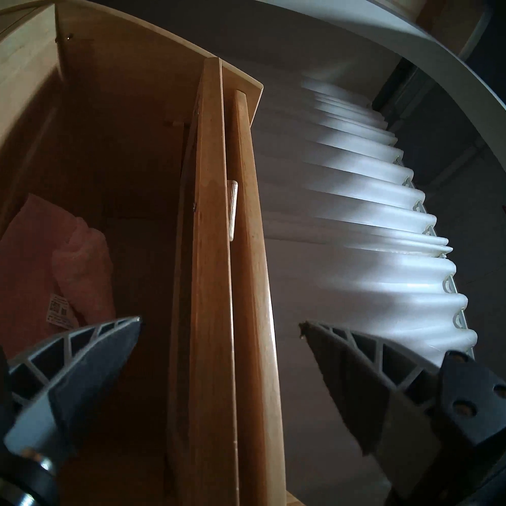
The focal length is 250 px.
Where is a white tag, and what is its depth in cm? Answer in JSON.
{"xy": [61, 315], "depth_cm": 24.7}
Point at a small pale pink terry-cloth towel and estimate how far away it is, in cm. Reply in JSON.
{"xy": [20, 283], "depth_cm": 21.1}
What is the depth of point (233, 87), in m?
0.246
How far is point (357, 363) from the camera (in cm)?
7.3
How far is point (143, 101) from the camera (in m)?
0.281
